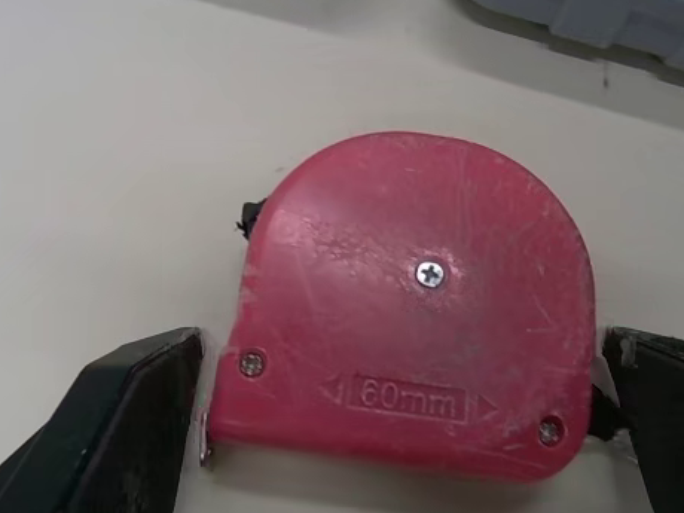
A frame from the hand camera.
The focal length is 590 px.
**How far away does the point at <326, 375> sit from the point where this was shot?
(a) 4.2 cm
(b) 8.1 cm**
(b)

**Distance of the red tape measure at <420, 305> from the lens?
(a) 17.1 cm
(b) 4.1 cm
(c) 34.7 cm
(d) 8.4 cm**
(d)

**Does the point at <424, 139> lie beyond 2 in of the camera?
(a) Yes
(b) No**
(a)

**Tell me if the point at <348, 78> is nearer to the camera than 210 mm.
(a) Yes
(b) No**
(a)

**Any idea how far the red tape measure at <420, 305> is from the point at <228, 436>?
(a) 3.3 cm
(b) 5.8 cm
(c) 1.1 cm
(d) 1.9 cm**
(a)

